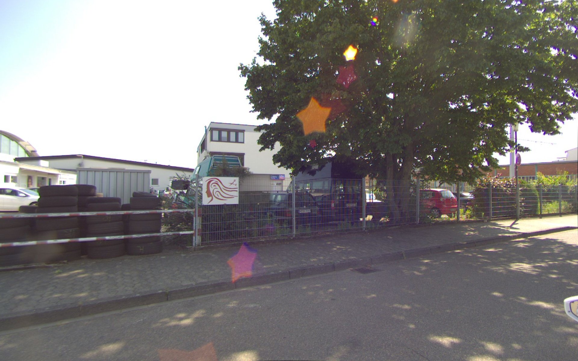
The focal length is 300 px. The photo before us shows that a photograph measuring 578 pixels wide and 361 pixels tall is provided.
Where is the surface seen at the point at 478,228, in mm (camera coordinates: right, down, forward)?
(6321, 1480, 9994)

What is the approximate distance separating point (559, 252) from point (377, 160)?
588 cm

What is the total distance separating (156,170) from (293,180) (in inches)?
1512

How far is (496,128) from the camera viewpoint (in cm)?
1132

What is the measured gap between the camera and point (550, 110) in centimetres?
1066

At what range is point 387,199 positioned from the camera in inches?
426

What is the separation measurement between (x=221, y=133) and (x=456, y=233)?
3994 centimetres

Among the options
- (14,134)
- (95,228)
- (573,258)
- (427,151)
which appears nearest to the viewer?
(95,228)

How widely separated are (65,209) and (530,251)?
994 cm

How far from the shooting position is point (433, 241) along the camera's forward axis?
7815 millimetres

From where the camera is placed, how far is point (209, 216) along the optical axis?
22.3ft

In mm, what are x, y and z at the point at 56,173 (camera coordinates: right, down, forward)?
(-24702, -911, 31196)

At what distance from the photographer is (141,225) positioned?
6.02 metres

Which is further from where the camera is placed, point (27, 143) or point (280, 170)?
point (27, 143)

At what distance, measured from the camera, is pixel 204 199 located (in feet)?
21.5

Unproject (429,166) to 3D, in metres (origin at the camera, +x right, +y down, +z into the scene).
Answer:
(5.58, -0.61, 11.94)

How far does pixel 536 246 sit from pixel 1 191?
25.4 metres

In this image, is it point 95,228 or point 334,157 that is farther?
point 334,157

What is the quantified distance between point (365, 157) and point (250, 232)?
629 centimetres

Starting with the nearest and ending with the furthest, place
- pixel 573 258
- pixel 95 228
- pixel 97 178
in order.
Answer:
pixel 95 228 → pixel 573 258 → pixel 97 178

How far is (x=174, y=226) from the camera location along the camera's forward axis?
25.4 feet

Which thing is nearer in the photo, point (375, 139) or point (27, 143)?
point (375, 139)

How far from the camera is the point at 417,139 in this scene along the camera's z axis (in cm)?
1188
